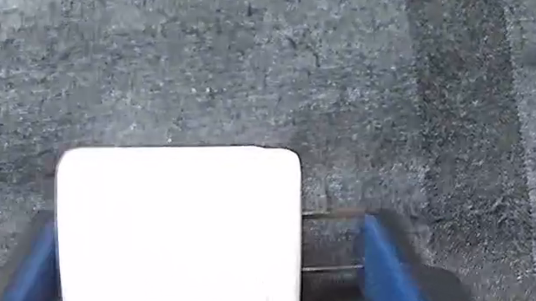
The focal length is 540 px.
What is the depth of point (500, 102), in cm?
11.8
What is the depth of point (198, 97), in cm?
12.3
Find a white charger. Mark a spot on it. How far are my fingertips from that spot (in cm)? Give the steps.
Where the fingertips would meet: pixel (220, 226), depth ≈ 12.9 cm
White charger: pixel (175, 243), depth ≈ 10.1 cm
Ahead = object depth − fingertip depth = 10.1 − 12.9 = -2.8 cm
Right of the fingertips ≈ -0.9 cm
Down from the fingertips ≈ -0.4 cm
Distance = √(ahead² + right² + down²) = √((-2.8)² + (-0.9)² + (-0.4)²) = 3.0 cm
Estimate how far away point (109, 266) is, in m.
0.10
